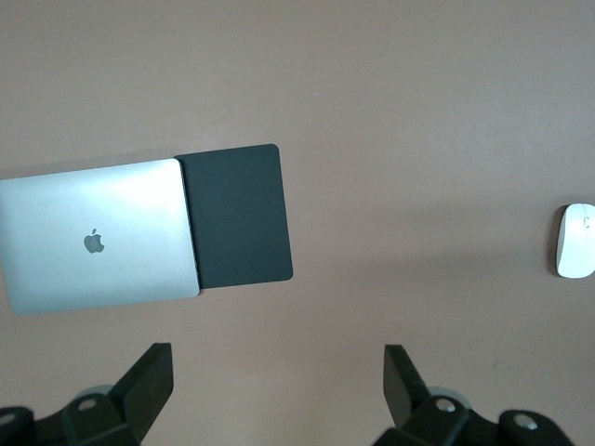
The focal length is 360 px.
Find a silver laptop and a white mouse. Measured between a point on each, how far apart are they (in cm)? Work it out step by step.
Silver laptop: at (96, 237), depth ~ 54.6 cm
White mouse: at (575, 259), depth ~ 52.9 cm
Gap in the image plane ~ 71.9 cm
Depth gap = 54.6 - 52.9 = 1.7 cm
Distance = sqrt(gap in the image plane**2 + depth gap**2) = sqrt(71.9**2 + 1.7**2) = 71.9 cm
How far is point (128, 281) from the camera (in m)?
0.555
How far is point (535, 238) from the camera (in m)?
0.545
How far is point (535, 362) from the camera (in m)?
0.568
